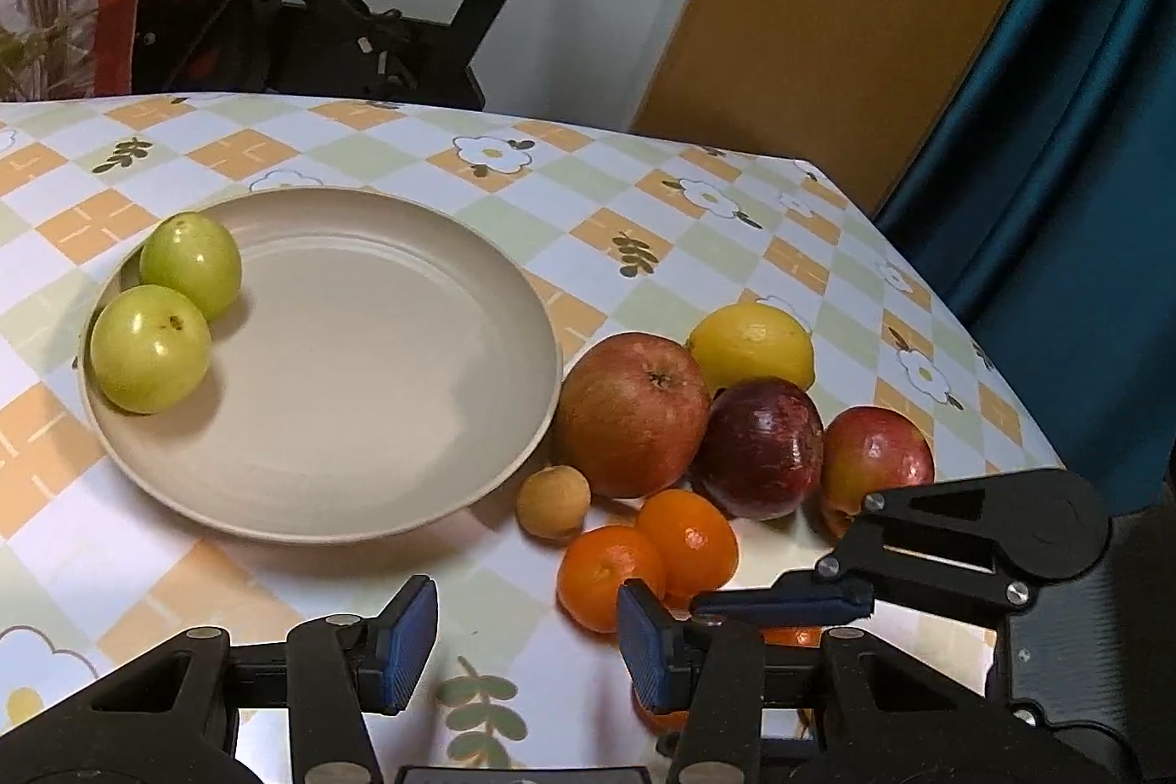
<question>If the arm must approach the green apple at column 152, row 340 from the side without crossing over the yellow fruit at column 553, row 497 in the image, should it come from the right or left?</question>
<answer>Left.</answer>
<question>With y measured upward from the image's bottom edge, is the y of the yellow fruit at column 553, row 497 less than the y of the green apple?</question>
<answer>Yes.</answer>
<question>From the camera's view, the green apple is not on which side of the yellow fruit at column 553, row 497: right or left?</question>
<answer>Right.</answer>
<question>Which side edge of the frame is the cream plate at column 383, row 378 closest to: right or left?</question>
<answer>Left.</answer>
